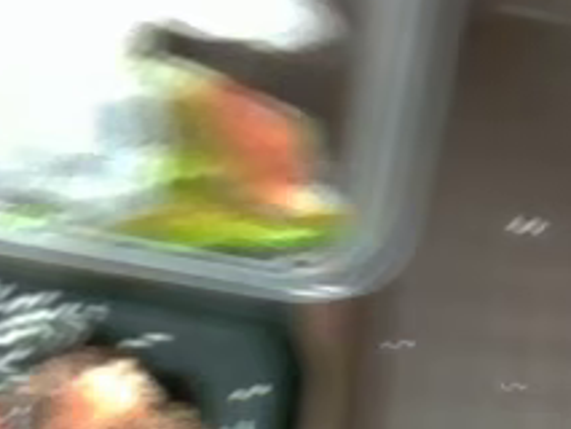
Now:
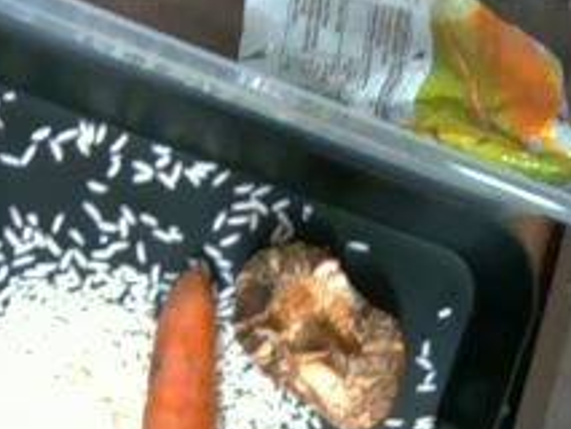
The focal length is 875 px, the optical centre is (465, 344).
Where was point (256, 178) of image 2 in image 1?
[32, 286]
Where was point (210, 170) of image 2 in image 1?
out of view
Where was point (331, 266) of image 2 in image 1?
[125, 364]
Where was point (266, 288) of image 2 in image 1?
[57, 398]
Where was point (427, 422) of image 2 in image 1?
out of view
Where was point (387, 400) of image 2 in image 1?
out of view
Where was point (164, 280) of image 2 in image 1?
out of view
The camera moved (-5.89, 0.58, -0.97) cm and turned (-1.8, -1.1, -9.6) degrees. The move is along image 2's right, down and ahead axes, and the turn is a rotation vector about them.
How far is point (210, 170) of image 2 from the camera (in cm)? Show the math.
Match in image 1: out of view, so can't triangulate
Depth by eye ≈ 28.2 cm
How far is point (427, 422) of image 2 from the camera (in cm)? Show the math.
Match in image 1: out of view, so can't triangulate
Depth by eye ≈ 30.1 cm
